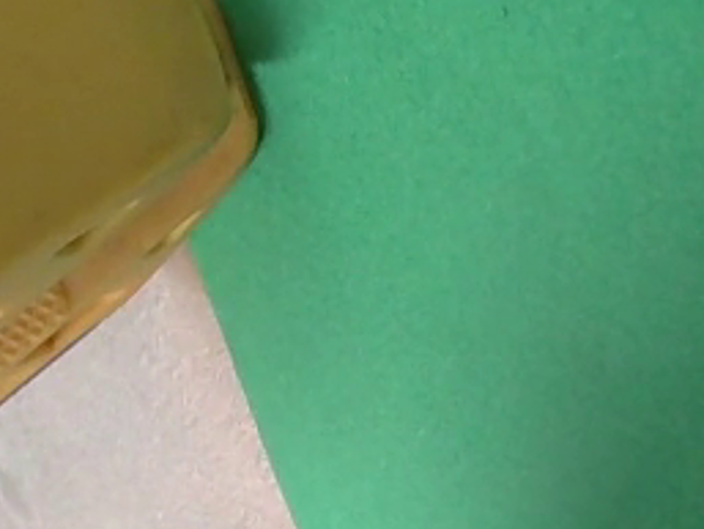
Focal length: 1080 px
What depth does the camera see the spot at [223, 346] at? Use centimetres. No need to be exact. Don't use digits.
Eleven centimetres
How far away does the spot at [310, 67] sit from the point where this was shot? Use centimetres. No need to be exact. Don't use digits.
Eight centimetres
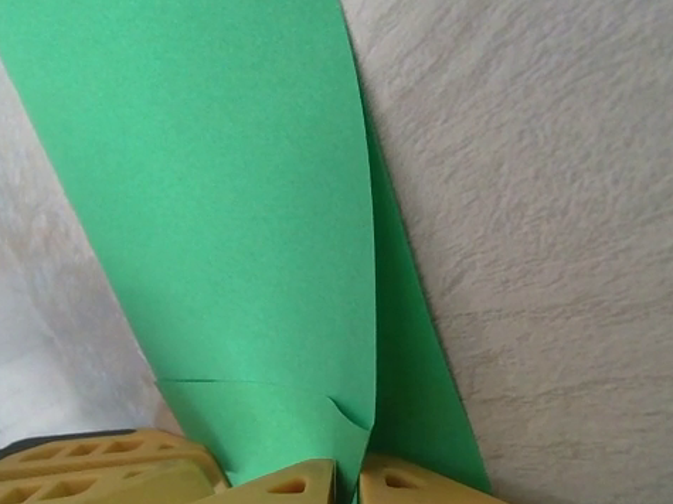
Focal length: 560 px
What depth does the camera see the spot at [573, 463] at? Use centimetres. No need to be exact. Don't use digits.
Seven centimetres
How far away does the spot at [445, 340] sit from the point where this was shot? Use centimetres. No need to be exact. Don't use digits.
Eight centimetres
